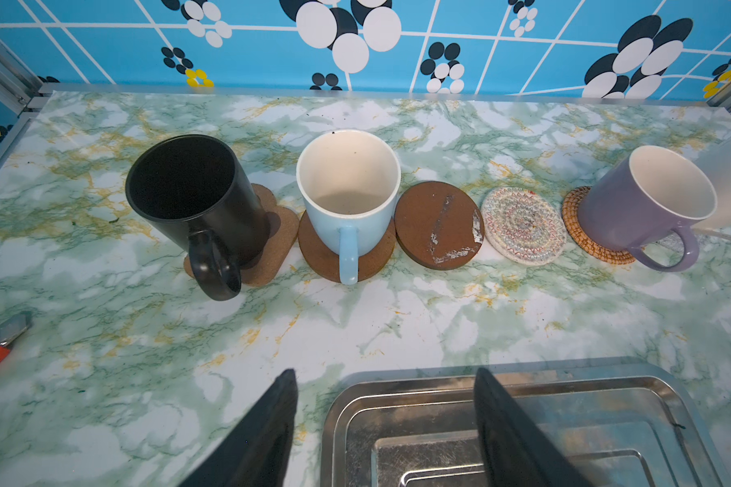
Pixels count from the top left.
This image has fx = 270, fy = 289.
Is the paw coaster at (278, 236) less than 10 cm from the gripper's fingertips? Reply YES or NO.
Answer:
NO.
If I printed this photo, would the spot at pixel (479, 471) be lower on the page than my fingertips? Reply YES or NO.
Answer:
YES.
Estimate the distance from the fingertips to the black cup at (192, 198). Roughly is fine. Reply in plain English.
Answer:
About 27 cm from the black cup at (192, 198).
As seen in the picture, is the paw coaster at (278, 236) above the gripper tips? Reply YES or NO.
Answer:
YES.
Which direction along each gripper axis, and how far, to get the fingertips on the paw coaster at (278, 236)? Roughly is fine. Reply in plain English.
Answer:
The gripper should go 11 cm left, 6 cm down and 21 cm forward.
